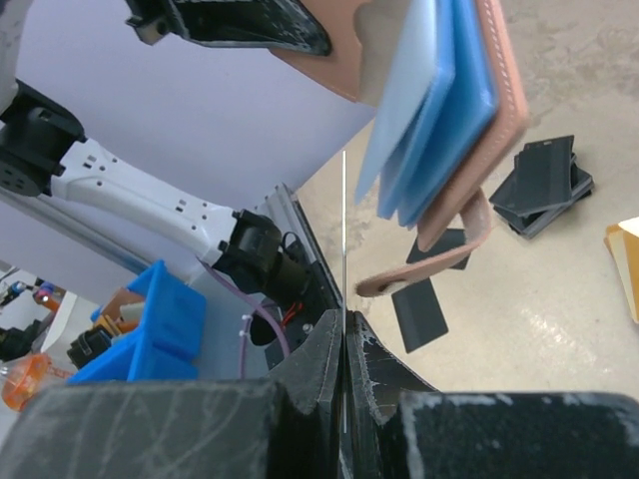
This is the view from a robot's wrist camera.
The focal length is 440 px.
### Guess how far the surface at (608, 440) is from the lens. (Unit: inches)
1.2in

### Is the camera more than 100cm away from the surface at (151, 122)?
no

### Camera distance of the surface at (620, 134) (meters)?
0.428m

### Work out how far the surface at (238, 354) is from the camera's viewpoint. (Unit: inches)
26.0in

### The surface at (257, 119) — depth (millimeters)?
785mm

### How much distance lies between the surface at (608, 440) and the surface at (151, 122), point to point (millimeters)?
805mm

